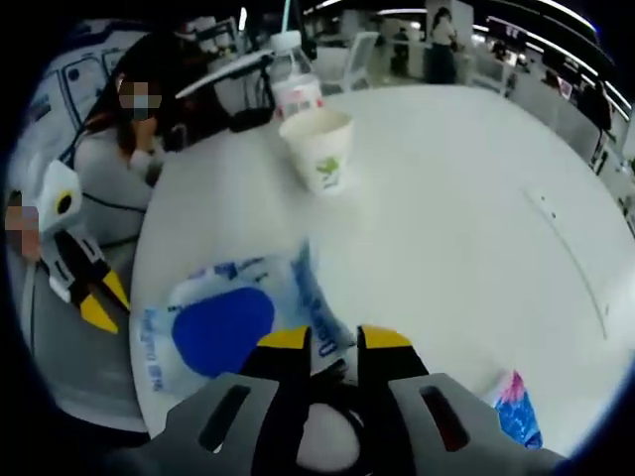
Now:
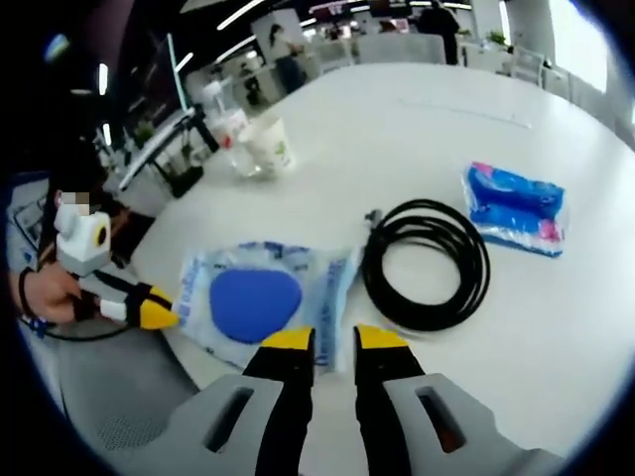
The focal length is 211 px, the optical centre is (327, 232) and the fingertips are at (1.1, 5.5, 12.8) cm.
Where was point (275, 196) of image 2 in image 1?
[296, 216]
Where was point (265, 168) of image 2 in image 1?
[302, 176]
